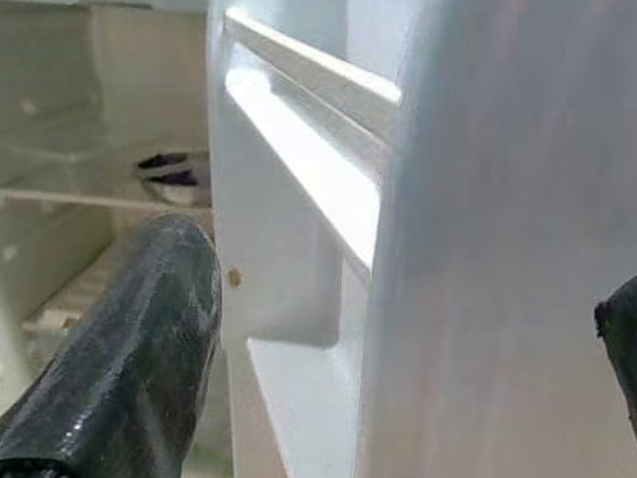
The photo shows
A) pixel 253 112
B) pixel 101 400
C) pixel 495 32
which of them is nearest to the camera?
pixel 101 400

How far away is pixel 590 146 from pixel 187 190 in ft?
1.986

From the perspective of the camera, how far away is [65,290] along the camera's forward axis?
0.843 meters

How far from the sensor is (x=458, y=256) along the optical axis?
0.120m

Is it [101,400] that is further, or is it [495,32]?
[495,32]

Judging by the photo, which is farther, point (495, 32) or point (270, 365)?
point (270, 365)

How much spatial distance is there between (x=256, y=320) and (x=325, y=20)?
0.766ft

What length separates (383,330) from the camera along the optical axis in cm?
13.1

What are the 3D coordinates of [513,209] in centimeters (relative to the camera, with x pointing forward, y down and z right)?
(11.6, -0.6, 3.7)

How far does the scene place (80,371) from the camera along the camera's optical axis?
0.066 meters

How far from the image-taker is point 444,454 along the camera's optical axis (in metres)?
0.142

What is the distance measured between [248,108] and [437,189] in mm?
277

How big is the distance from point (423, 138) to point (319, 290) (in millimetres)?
377

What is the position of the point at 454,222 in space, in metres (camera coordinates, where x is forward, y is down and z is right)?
(0.118, -0.003, 0.026)

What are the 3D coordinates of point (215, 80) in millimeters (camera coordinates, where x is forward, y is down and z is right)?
(437, -108, -71)

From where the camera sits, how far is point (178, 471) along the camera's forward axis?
7.8 cm

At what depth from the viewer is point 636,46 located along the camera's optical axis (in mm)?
107

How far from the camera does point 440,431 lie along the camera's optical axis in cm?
14.0

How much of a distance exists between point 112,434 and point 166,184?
650 millimetres

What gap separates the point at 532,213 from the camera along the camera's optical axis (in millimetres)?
116

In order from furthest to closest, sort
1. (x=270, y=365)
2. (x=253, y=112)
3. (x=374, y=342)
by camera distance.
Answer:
(x=270, y=365)
(x=253, y=112)
(x=374, y=342)

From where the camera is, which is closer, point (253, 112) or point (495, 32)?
point (495, 32)

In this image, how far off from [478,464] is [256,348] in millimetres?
367
